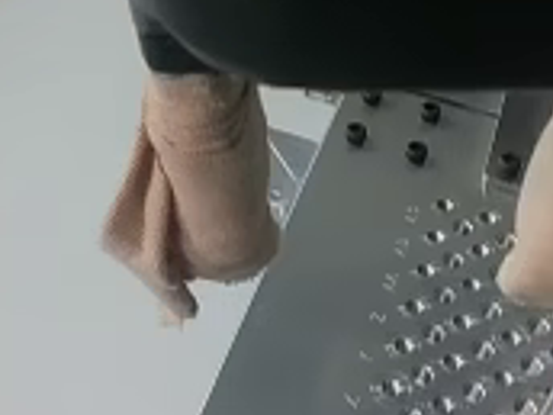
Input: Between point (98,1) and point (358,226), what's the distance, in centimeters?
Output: Approximately 131cm.
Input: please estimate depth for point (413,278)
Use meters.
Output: Approximately 0.40m.
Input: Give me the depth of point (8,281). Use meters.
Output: Approximately 1.27m.
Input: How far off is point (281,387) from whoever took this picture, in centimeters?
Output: Approximately 36cm.
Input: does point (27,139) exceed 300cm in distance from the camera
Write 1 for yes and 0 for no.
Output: 0
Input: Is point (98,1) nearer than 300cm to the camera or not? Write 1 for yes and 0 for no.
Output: 1
